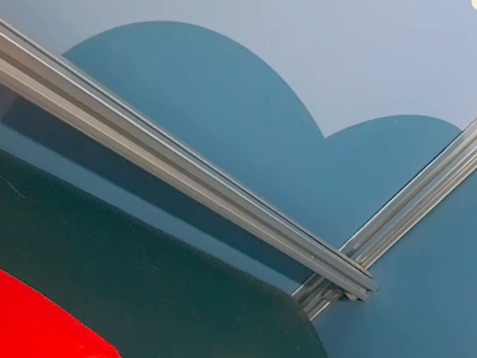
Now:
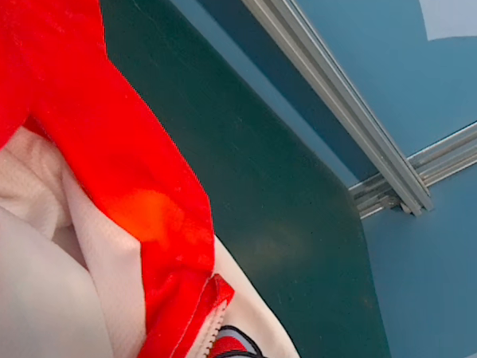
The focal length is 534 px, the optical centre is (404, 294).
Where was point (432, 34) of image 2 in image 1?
[327, 131]
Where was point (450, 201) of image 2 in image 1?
[392, 276]
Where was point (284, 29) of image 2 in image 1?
[179, 170]
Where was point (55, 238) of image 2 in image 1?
out of view
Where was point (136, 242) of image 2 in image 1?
out of view
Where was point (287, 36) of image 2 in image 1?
[183, 175]
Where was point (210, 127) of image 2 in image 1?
[124, 287]
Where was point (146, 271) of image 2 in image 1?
out of view
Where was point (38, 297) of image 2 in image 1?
out of view
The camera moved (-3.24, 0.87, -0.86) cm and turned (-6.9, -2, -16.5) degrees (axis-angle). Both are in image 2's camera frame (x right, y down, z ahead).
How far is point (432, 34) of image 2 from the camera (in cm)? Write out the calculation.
Same point in image 1: (327, 131)
Lens distortion: small, but non-square pixels can throw off triangulation
Depth: about 56.6 cm
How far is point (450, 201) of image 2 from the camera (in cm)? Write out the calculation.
Same point in image 1: (392, 276)
Lens distortion: small, but non-square pixels can throw off triangulation
Depth: about 71.9 cm
